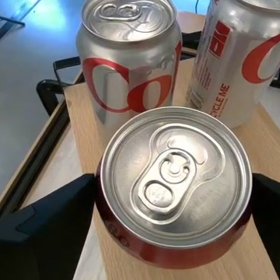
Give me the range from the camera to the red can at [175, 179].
0.094 m
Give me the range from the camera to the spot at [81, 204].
0.090 m
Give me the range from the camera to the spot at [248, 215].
0.092 m
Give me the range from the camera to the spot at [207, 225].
0.087 m
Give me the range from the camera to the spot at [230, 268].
0.185 m
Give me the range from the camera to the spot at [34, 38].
1.848 m
